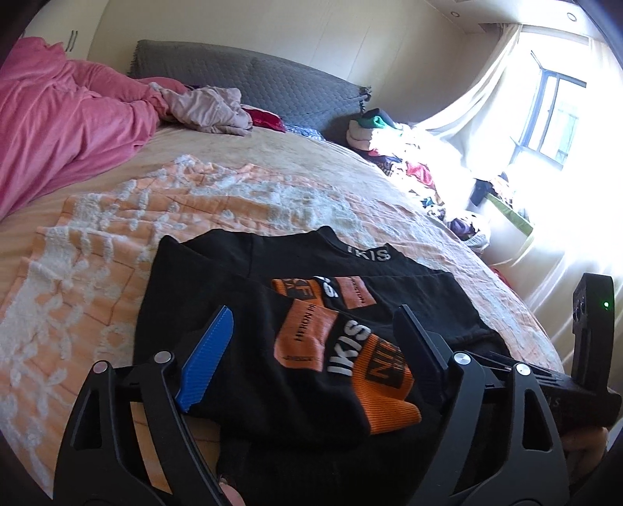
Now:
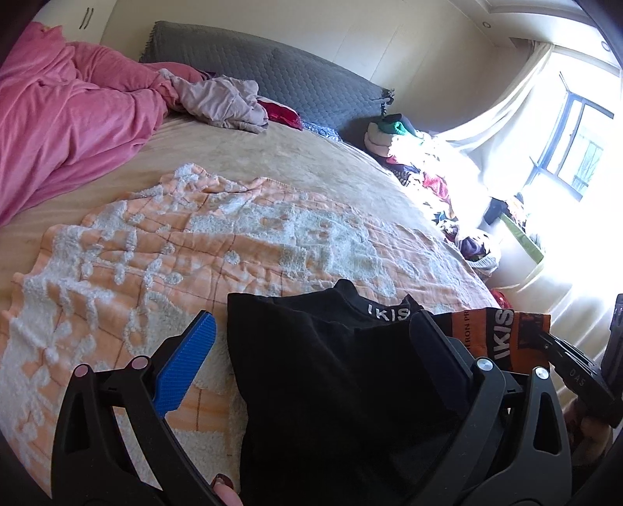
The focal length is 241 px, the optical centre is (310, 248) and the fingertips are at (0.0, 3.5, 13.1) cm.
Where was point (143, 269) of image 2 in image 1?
[153, 221]
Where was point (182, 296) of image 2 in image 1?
[186, 236]
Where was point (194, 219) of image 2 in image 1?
[194, 191]
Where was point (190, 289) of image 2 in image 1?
[193, 232]
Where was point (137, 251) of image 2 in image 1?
[148, 210]
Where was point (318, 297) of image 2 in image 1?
[301, 238]
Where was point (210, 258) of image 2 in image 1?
[208, 215]
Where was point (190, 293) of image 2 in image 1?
[193, 234]
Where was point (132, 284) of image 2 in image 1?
[144, 229]
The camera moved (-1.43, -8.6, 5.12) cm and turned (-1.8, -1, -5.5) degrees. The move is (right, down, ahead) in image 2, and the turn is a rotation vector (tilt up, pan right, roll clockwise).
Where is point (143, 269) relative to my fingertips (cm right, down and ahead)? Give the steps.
Match in image 1: (153, 221)
Lens distortion: too large to triangulate
Estimated depth ≈ 21.1 cm
Right of the camera ≈ -17.9 cm
Down from the camera ≈ 2.4 cm
From the fingertips = (right, down, depth) - fingertips = (-17.9, 2.4, 21.1) - (0.0, 3.5, 13.1) = (-17.9, -1.1, 8.0) cm
Between the fingers? no
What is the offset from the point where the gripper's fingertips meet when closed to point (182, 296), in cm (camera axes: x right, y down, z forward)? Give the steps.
Match in image 1: (186, 236)
Lens distortion: too large to triangulate
Estimated depth ≈ 21.6 cm
Right of the camera ≈ -13.1 cm
Down from the camera ≈ 5.0 cm
From the fingertips = (right, down, depth) - fingertips = (-13.1, 5.0, 21.6) - (0.0, 3.5, 13.1) = (-13.1, 1.5, 8.5) cm
Between the fingers? no
